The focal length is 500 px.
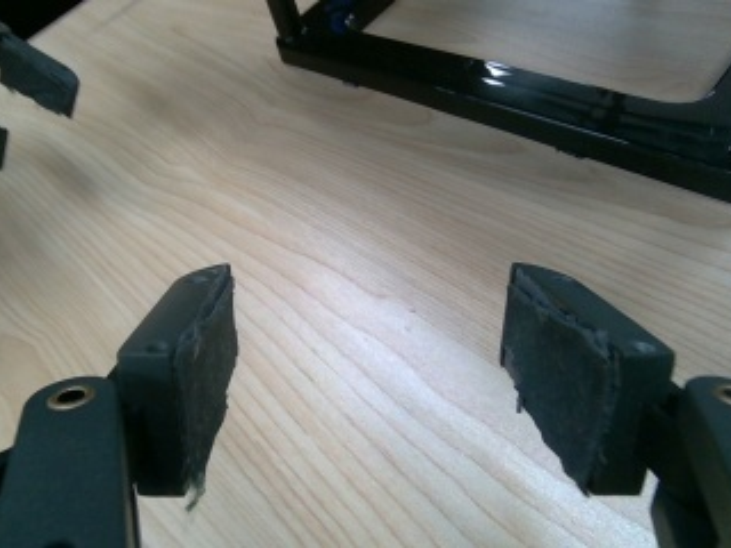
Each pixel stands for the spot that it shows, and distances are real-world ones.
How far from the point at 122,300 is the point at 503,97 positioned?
203 millimetres

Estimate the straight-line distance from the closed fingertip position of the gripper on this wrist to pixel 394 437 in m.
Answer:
0.07

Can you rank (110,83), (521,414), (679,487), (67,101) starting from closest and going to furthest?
(679,487), (521,414), (67,101), (110,83)

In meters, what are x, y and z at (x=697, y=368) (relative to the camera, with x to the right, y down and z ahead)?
(0.102, 0.029, 0.160)

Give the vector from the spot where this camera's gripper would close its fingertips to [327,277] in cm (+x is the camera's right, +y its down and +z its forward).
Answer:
(-1.7, -0.5, 9.9)

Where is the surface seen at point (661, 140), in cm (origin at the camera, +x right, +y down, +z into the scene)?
(11.3, -5.1, 19.7)

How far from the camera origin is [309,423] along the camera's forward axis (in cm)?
17.7

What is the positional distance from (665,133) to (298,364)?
0.549ft

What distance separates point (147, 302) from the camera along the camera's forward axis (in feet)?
0.74

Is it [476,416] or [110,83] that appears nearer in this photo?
[476,416]

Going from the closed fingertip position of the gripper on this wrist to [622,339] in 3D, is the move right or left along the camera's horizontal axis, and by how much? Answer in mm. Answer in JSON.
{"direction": "right", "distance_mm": 36}

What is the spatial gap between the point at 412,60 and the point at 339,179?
0.08 meters

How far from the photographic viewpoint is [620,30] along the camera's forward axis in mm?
256

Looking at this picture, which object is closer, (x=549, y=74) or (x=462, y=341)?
(x=462, y=341)

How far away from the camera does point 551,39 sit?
0.27 metres

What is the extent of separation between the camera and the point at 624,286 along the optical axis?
0.18m

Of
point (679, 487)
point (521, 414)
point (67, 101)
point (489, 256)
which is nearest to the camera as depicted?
point (679, 487)

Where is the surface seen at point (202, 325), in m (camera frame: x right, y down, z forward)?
(-0.026, 0.008, 0.076)

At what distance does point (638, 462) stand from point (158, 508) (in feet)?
0.52

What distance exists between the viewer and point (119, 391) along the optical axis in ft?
0.22

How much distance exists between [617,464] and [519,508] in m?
0.08

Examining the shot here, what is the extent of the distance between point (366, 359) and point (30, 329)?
174 millimetres

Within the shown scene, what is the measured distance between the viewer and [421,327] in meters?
0.19

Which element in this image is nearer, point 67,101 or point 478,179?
point 478,179

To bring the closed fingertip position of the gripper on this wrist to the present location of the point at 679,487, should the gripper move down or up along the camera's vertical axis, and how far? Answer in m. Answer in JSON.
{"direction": "down", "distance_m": 0.021}

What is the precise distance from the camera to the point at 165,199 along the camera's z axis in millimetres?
266

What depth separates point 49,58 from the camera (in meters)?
0.24
